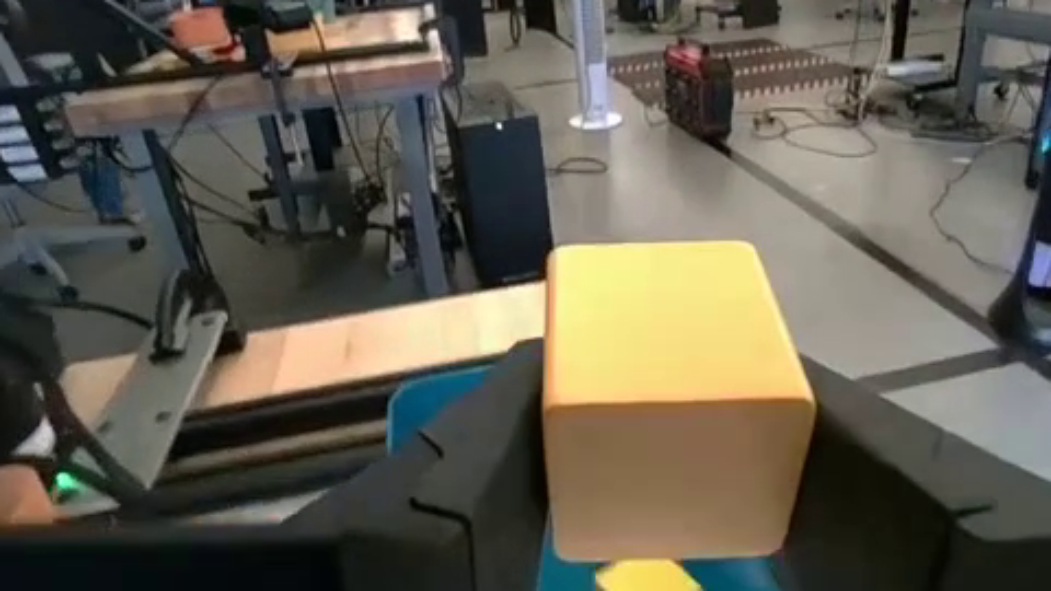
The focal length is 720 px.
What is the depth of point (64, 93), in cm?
151.5
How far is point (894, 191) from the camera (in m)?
2.750
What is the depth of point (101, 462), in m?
0.359
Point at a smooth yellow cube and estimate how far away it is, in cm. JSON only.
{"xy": [675, 392], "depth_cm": 8.1}
